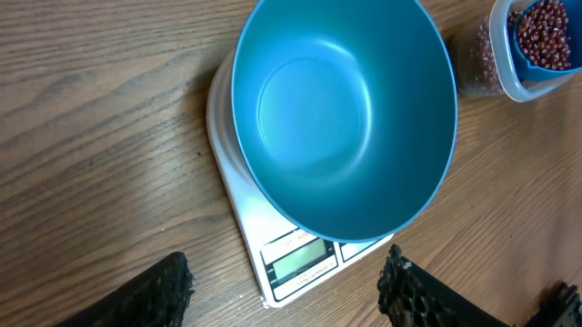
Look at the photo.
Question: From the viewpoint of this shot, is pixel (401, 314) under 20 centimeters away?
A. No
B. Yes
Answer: B

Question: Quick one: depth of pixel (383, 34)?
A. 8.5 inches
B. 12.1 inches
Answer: A

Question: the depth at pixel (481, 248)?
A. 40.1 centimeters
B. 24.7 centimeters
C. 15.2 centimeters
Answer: A

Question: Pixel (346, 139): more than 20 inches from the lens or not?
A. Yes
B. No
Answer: B

